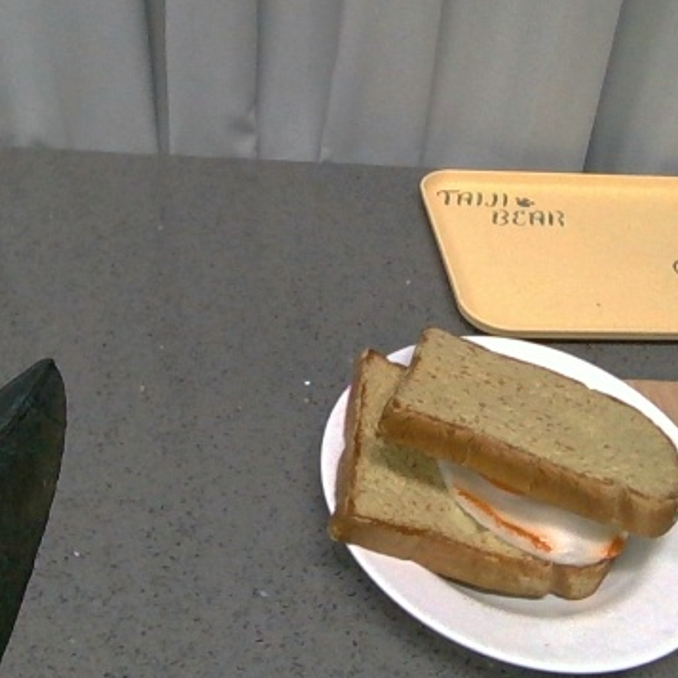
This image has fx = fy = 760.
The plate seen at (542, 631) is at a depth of 32.7 centimetres.
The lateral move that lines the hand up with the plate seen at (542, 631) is 9.2 centimetres to the right.
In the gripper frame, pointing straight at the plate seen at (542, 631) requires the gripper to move down.
